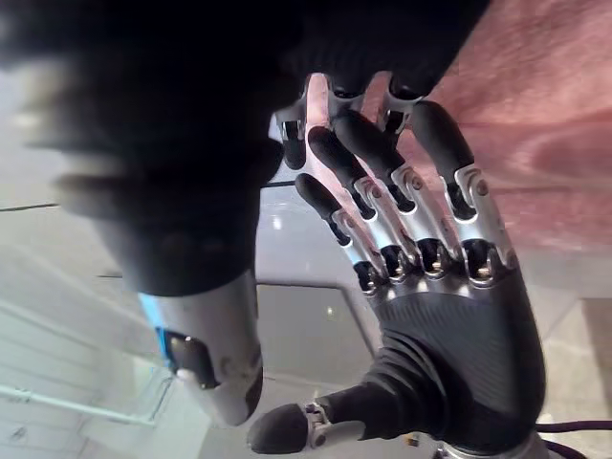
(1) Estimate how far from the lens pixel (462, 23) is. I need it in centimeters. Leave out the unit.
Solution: 6.1
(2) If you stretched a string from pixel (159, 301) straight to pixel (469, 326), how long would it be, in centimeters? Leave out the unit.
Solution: 14.1
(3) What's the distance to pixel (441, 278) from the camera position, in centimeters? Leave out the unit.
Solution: 15.1
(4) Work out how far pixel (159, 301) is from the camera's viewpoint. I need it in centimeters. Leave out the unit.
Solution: 6.4
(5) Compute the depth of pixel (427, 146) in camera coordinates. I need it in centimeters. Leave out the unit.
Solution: 13.2
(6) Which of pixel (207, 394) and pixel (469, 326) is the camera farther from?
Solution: pixel (469, 326)
